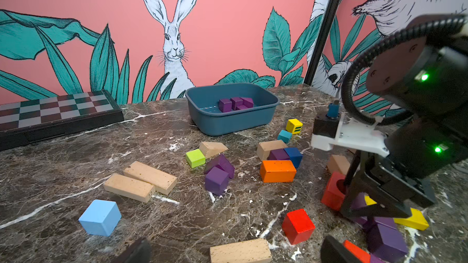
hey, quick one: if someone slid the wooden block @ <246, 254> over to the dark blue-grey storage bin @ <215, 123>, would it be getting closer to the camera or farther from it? Farther.
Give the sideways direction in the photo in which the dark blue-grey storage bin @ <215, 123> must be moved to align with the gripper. Right.
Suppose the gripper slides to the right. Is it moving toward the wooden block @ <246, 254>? Yes.
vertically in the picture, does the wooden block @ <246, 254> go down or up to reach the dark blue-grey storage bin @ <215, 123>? Up.
